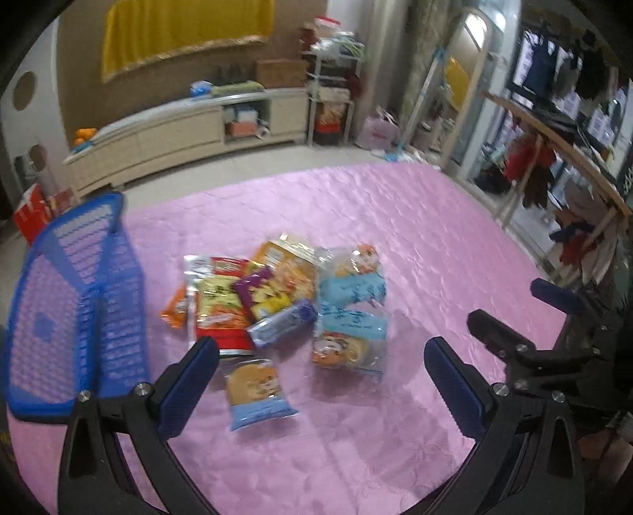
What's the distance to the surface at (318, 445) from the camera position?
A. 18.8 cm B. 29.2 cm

A.

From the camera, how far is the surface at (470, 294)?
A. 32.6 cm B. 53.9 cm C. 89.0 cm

A.

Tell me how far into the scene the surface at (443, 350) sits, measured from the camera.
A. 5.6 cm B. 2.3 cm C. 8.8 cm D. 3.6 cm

C.

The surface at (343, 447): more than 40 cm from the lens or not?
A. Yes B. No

B.

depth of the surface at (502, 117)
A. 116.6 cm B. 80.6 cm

A.

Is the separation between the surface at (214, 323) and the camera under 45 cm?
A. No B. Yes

B.

